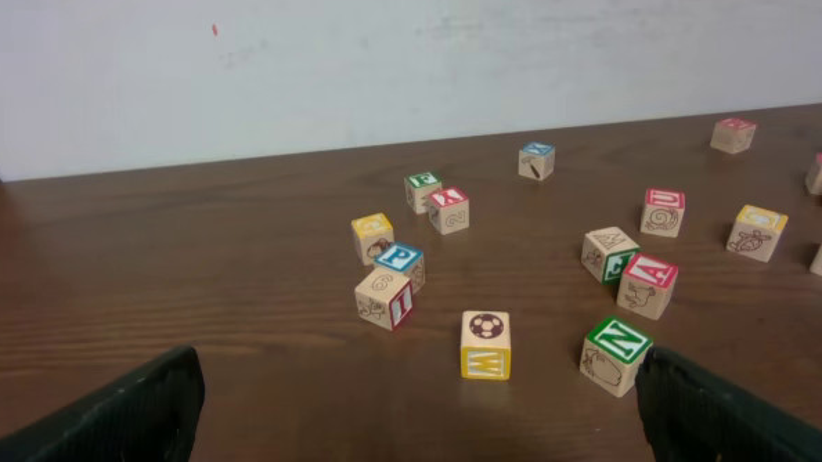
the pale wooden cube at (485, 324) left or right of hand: Right
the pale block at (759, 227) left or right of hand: Right
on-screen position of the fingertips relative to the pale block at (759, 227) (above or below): Below
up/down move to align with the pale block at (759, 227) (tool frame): 9.0 cm down
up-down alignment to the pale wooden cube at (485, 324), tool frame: 11.5 cm down
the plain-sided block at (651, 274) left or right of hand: Right
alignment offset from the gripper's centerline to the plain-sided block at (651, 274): 16.3 cm right, then 10.2 cm down
